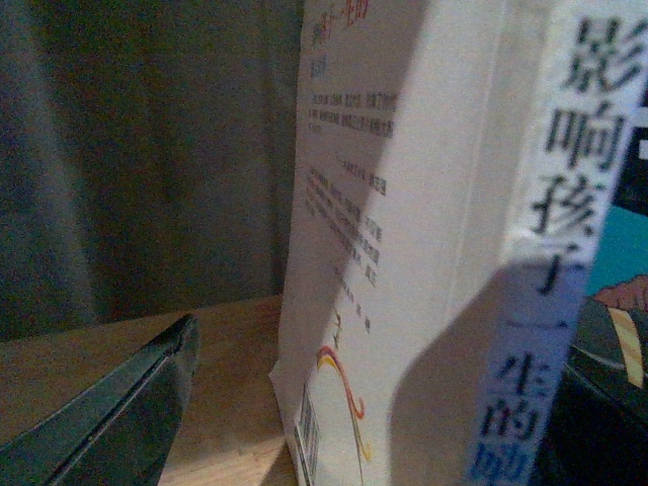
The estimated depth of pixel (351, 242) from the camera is 9.2cm.
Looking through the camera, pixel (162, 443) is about 8.5cm away.
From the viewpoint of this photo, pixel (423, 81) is 6.4cm away.
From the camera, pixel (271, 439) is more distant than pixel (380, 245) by 8.4cm.
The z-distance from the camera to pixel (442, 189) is 6.1cm.
